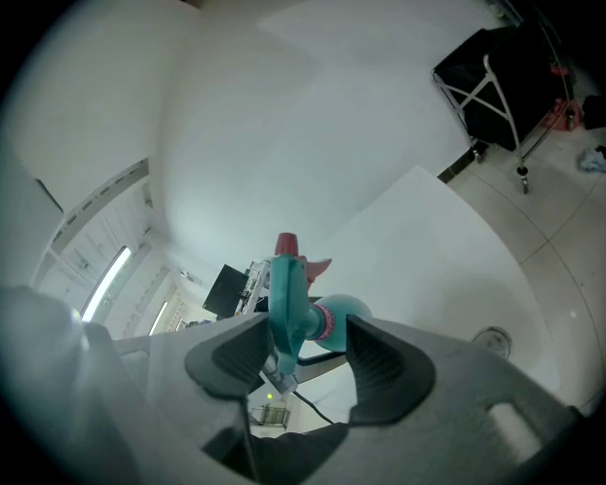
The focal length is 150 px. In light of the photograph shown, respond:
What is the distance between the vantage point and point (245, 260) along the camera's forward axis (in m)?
2.08

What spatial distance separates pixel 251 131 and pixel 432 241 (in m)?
1.24

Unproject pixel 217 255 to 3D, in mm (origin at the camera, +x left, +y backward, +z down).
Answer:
(1317, -2100, 204)

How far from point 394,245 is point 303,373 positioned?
1.123ft

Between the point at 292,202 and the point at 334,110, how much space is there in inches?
31.40

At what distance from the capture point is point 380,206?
0.46 m

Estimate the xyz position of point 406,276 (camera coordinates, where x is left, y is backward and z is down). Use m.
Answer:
(-0.222, -0.272, 0.073)

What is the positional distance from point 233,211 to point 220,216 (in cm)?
20.5

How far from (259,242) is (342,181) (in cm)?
117.5

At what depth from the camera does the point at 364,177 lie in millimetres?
1060

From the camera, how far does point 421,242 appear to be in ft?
0.89

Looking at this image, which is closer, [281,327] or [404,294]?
[281,327]

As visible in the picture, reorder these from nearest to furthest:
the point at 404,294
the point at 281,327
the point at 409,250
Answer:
the point at 281,327 → the point at 404,294 → the point at 409,250

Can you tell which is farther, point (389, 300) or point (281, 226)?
point (281, 226)

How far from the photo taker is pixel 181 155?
3.442 feet

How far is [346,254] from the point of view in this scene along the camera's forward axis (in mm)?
521

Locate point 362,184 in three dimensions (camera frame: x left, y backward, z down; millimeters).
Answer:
(-487, -1101, -474)

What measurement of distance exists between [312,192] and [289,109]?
0.66 m

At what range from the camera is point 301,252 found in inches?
70.26

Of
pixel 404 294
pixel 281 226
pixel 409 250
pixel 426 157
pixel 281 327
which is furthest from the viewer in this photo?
pixel 281 226

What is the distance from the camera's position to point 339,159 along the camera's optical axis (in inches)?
39.03

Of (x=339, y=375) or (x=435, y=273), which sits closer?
(x=435, y=273)

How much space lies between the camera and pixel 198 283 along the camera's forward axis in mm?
2625
